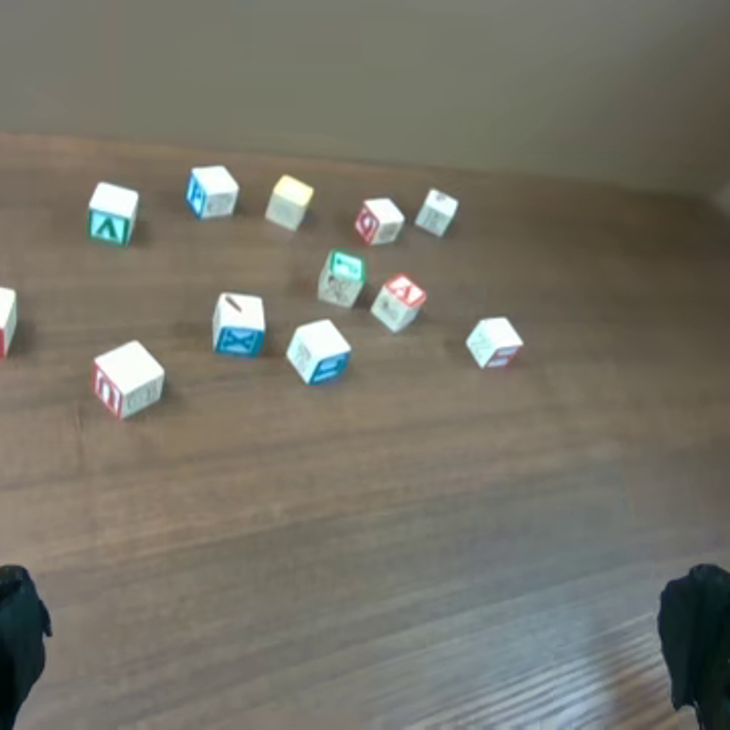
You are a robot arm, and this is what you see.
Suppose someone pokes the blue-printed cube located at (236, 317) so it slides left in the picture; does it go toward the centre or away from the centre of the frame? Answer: away from the centre
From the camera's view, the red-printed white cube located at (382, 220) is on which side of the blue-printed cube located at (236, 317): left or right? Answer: right
